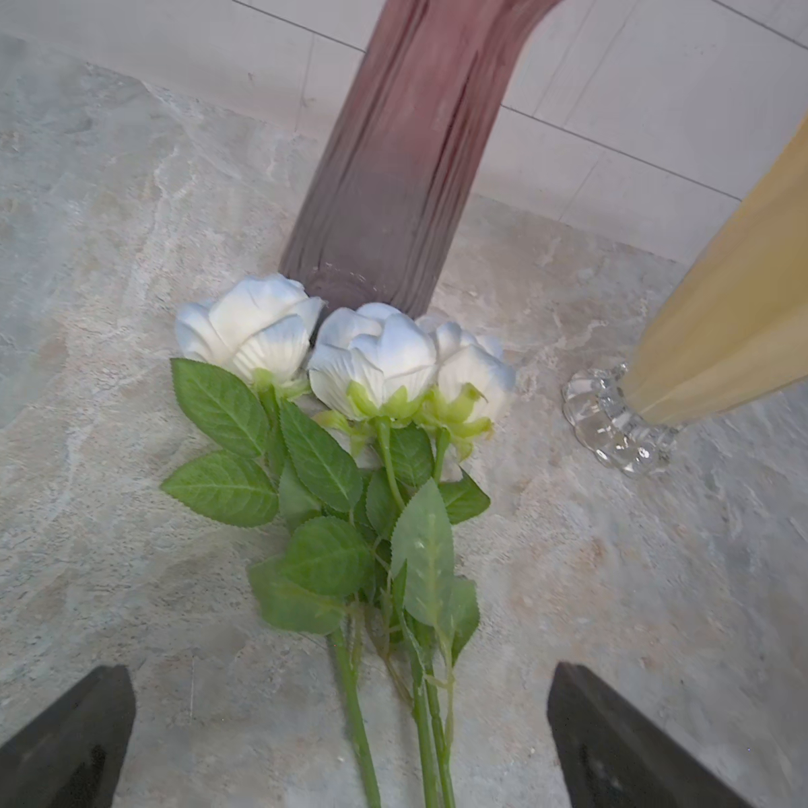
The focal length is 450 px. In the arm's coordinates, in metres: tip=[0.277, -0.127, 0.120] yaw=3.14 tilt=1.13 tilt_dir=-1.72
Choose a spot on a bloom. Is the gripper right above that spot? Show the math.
Bloom: pixel (246, 332)
Where the gripper would land: (261, 725)
Gap right in the picture ≈ -0.031 m
Gap up in the picture ≈ 0.148 m
Picture right, in the arm's axes = (cos(yaw), sin(yaw)) = (cos(3.14), sin(3.14)) = (-1.000, 0.002)
Picture up, in the arm's axes = (-sin(yaw), cos(yaw)) = (-0.002, -1.000)
Move = gap right * picture right + gap up * picture up = -0.031 * (-1.000, 0.002) + 0.148 * (-0.002, -1.000) = (0.031, -0.148) m
New position = tip + move = (0.277, -0.127) + (0.031, -0.148) = (0.308, -0.275) m
Length of the move = sqrt(0.031^2 + (-0.148)^2) = 0.151 m
Lined up (within 0.02 m)? 0.151 >= 0.02, so no
